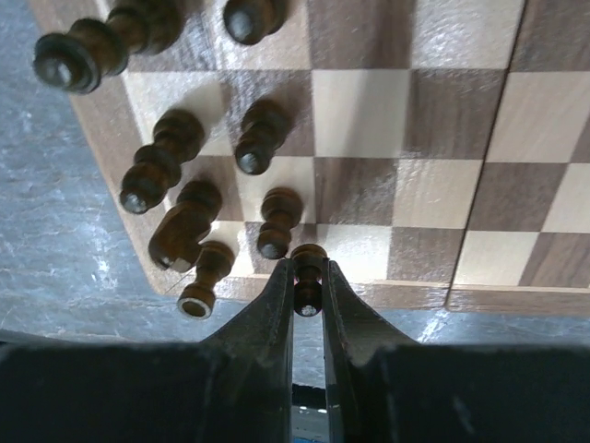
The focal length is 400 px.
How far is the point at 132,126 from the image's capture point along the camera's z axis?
5.67 inches

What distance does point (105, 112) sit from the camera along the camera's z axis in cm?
14.2

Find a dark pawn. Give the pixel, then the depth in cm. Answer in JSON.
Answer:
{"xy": [308, 257], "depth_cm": 14.6}

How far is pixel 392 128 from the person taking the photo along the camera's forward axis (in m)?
0.130

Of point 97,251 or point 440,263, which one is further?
point 97,251

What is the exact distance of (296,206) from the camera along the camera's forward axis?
0.150 metres

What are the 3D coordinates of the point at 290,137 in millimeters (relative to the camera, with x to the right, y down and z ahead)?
(-1, -29, 137)

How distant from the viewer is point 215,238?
0.173 metres

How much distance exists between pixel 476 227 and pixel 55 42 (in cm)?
14.2

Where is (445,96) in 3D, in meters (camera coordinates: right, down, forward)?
(0.047, -0.039, 0.121)

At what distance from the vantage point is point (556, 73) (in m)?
0.112

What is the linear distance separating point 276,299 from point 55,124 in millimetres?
138

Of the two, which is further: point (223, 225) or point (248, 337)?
point (223, 225)

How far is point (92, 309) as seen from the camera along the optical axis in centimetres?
26.3

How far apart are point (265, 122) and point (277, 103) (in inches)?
0.42

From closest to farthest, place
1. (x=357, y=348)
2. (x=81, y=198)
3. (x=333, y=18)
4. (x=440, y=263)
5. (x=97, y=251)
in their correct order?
(x=357, y=348) → (x=333, y=18) → (x=440, y=263) → (x=81, y=198) → (x=97, y=251)

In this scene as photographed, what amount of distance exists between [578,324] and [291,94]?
208mm

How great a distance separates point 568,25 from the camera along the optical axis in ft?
0.341
